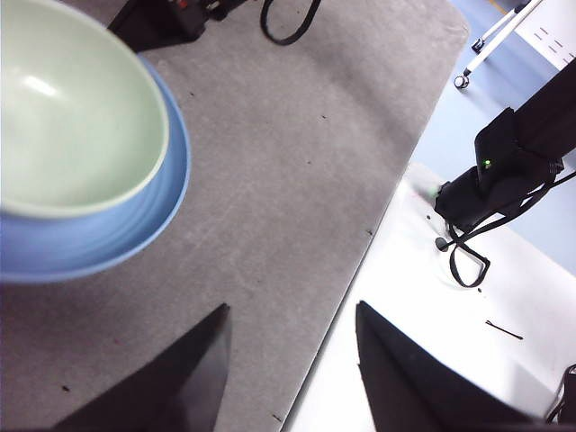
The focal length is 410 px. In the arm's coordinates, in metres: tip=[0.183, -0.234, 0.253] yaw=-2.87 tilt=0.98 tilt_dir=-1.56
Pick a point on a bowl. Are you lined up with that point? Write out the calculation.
Bowl: pixel (73, 108)
Where the gripper would land if lowered vertically: (185, 413)
Offset right in the image ≈ -0.117 m
Offset up in the image ≈ 0.178 m
Image right, in the arm's axes = (cos(yaw), sin(yaw)) = (cos(-2.87), sin(-2.87)) = (-0.963, -0.268)
Image up, in the arm's axes = (-sin(yaw), cos(yaw)) = (0.268, -0.963)
Move = offset right × image right + offset up × image up = -0.117 × (-0.963, -0.268) + 0.178 × (0.268, -0.963) = (0.160, -0.140) m
New position = tip + move = (0.183, -0.234) + (0.160, -0.140) = (0.343, -0.374) m
Distance to move = √(0.160² + (-0.140)²) = 0.213 m
Lined up (within 0.02 m)? 0.213 ≥ 0.02, so no
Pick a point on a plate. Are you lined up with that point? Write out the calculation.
Plate: pixel (136, 217)
Where the gripper would land if lowered vertically: (185, 413)
Offset right in the image ≈ -0.062 m
Offset up in the image ≈ 0.126 m
Image right, in the arm's axes = (cos(yaw), sin(yaw)) = (cos(-2.87), sin(-2.87)) = (-0.963, -0.268)
Image up, in the arm's axes = (-sin(yaw), cos(yaw)) = (0.268, -0.963)
Move = offset right × image right + offset up × image up = -0.062 × (-0.963, -0.268) + 0.126 × (0.268, -0.963) = (0.093, -0.105) m
New position = tip + move = (0.183, -0.234) + (0.093, -0.105) = (0.276, -0.339) m
Distance to move = √(0.093² + (-0.105)²) = 0.140 m
Lined up (within 0.02 m)? 0.140 ≥ 0.02, so no
